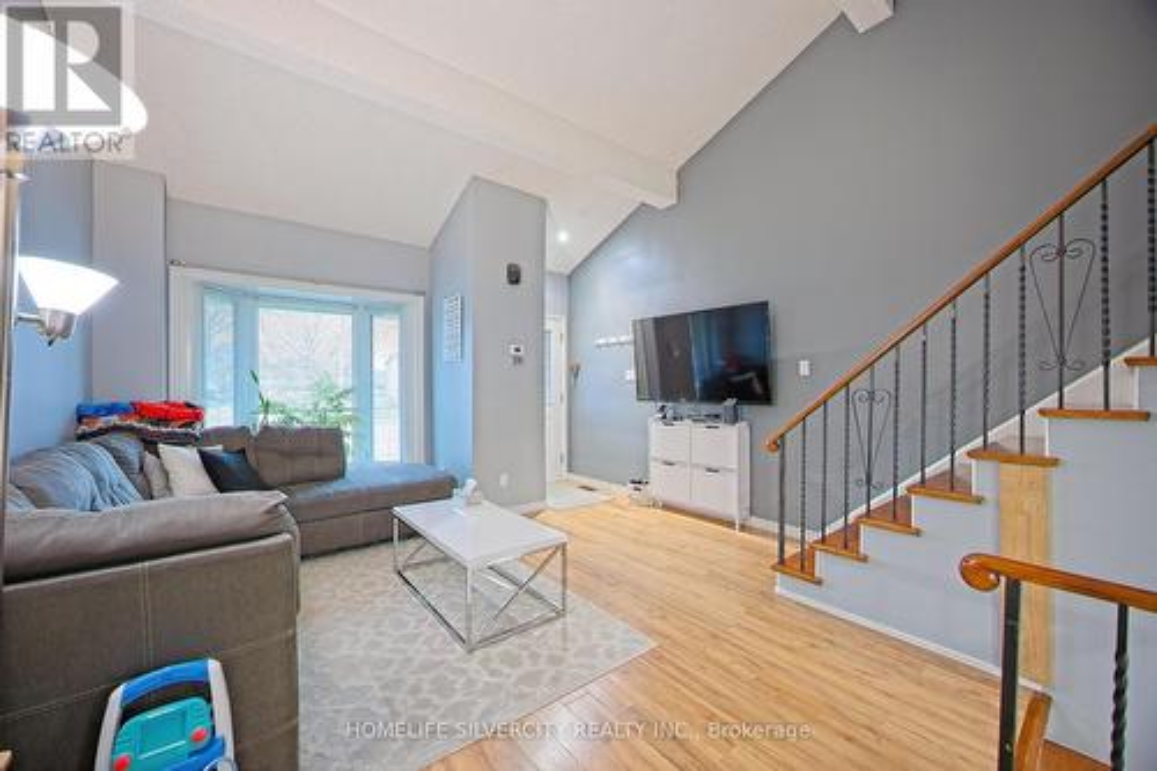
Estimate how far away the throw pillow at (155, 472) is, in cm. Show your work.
Opposite edges: (146, 451), (159, 499)
True span ≈ 28.5 cm
Span in pixels = √((159 - 146)² + (499 - 451)²) = 50 px
Focal length ≈ 460 px
Depth = focal length · true span / span in pixels = 460 · 28.5 / 50 = 262.2 cm
